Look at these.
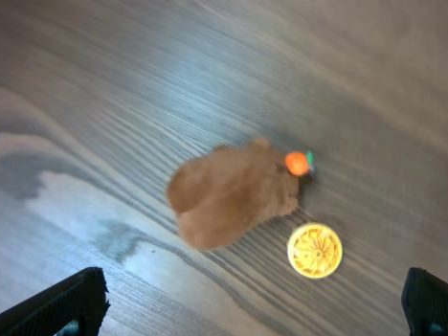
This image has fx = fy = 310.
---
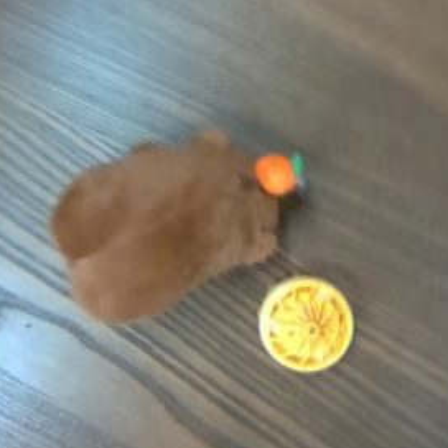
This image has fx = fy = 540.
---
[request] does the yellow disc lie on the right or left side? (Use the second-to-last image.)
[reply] right
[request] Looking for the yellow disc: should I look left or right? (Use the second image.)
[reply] right
